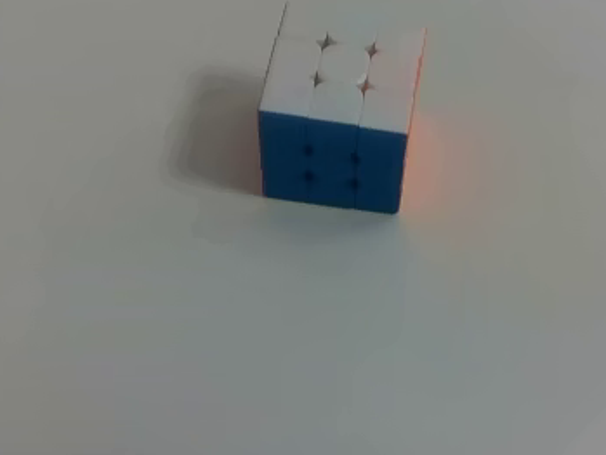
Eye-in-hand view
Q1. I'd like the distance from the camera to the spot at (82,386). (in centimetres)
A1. 38.6 centimetres

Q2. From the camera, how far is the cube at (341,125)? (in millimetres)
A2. 381 millimetres

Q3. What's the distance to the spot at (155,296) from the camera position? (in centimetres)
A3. 40.5 centimetres

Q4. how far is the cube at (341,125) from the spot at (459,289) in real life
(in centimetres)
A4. 8.1 centimetres

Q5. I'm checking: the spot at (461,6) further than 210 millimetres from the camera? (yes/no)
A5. yes

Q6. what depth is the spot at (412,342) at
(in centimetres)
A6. 39.6 centimetres

